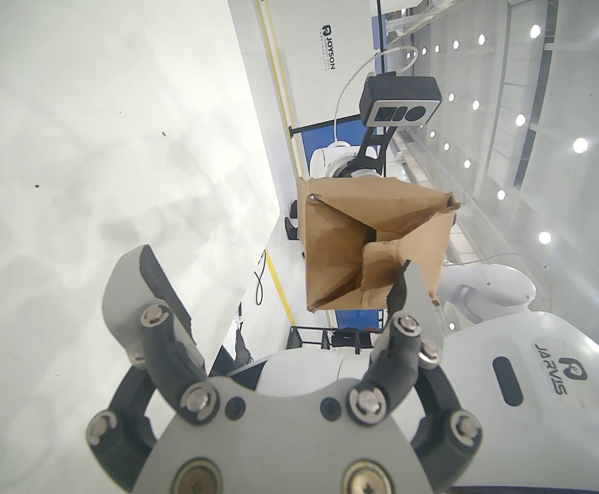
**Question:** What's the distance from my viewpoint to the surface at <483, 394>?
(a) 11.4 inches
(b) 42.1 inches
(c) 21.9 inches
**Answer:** a

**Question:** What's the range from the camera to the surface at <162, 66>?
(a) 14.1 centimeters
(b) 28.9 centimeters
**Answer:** b

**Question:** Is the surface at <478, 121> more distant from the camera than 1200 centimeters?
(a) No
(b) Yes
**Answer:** a

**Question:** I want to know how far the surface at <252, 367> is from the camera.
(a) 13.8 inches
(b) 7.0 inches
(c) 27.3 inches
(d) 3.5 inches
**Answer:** c

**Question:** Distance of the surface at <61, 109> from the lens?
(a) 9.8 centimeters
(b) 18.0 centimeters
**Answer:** b

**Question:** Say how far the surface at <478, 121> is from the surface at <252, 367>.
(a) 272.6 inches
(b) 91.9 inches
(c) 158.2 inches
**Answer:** a

